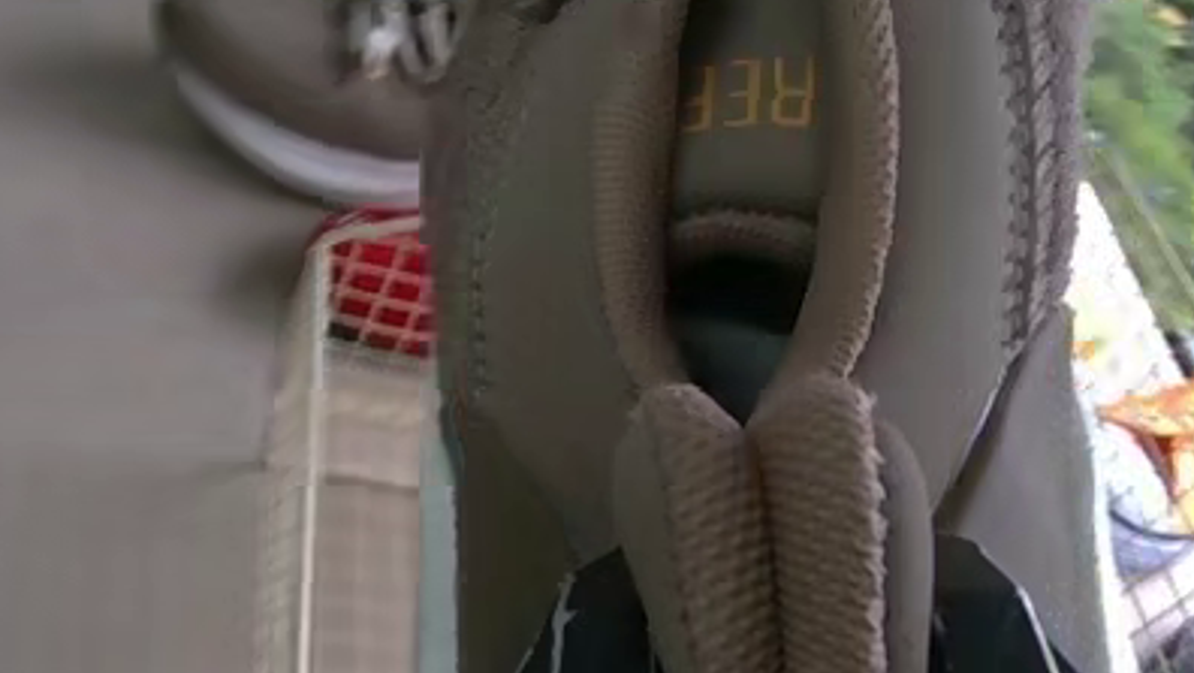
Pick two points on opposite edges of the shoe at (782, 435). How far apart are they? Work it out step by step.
Real size ~ 6.3 cm
Edge pixels: (452, 432), (1088, 439)
Size in the image = sqrt((1088 - 452)**2 + (439 - 432)**2) = 636 px
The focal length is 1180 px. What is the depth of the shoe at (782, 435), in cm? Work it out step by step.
Depth = focal length * real size / size in the image = 1180 * 6.3 / 636 = 11.7 cm
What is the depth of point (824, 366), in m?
0.09
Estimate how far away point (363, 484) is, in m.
0.43
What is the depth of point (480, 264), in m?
0.12
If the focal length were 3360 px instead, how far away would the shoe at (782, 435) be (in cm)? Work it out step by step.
Depth = focal length * real size / size in the image = 3360 * 6.3 / 636 = 33.3 cm
